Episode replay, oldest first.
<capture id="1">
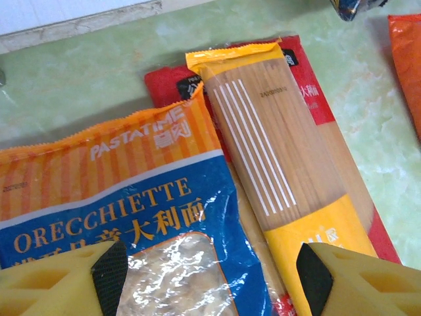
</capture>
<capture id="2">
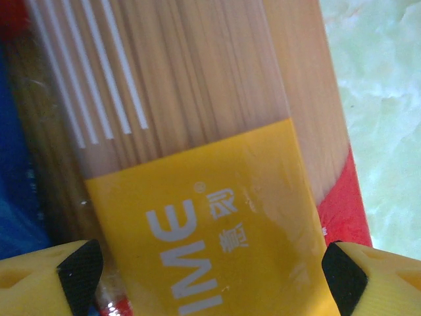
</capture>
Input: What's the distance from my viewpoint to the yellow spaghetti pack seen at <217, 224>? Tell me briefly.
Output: I'd estimate 8.8 cm.
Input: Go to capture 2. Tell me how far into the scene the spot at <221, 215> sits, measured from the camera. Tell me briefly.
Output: It's about 8.8 cm away.
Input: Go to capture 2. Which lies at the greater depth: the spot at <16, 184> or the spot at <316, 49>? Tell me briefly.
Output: The spot at <316, 49>, by depth.
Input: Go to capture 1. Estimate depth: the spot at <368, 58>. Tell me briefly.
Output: That's 31.7 cm.
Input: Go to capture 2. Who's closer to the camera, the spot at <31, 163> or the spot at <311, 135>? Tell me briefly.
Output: Looks like the spot at <31, 163>.
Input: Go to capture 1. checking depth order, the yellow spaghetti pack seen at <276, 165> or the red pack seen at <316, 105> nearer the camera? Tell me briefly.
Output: Closer: the yellow spaghetti pack
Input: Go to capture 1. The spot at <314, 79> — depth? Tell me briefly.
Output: I'd estimate 26.6 cm.
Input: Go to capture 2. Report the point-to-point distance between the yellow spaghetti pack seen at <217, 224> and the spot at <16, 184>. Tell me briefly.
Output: Best guess: 6.9 cm.
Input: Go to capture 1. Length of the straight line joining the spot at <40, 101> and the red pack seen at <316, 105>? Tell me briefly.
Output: Straight line: 25.7 cm.
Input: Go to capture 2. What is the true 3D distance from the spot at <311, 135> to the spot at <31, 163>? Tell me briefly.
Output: 12.1 cm
